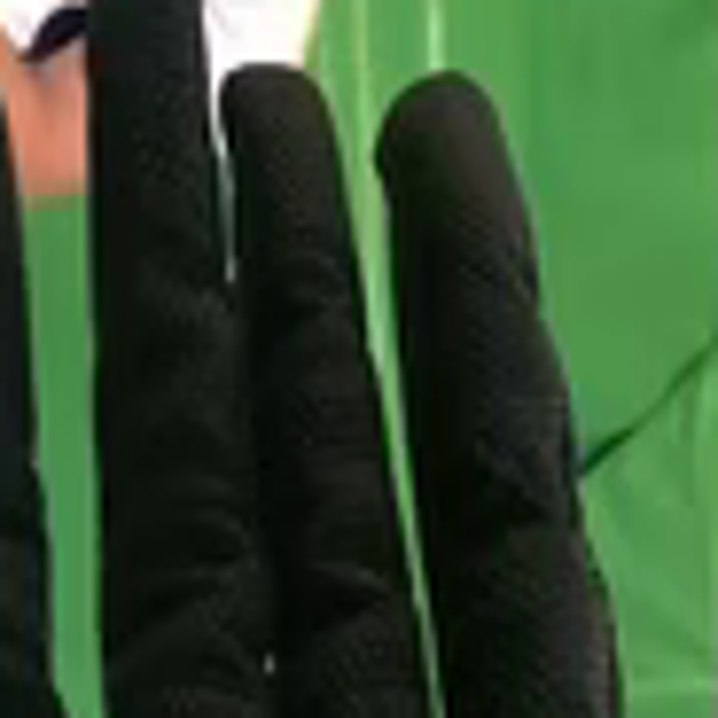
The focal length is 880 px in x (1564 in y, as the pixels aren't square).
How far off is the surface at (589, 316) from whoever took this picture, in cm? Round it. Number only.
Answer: 159
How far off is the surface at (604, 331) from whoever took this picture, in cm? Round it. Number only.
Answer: 160
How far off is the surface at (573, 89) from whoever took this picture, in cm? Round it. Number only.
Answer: 155
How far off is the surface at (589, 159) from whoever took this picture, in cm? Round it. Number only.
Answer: 157
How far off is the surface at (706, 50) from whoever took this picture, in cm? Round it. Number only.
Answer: 162
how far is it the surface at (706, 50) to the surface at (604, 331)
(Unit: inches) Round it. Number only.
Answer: 13
